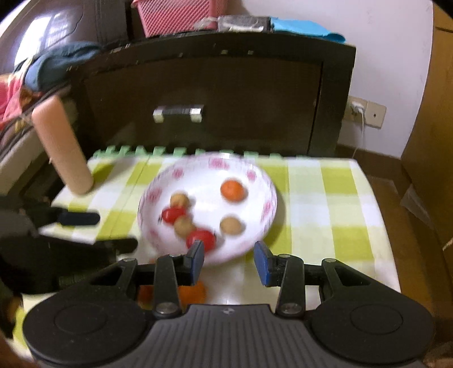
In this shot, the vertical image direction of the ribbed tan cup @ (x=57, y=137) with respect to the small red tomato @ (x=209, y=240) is up.
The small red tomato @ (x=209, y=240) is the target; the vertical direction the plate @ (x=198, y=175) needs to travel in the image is down.
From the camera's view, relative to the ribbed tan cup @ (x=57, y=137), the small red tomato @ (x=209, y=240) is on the right.
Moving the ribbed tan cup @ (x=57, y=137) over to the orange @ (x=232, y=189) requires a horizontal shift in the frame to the right.
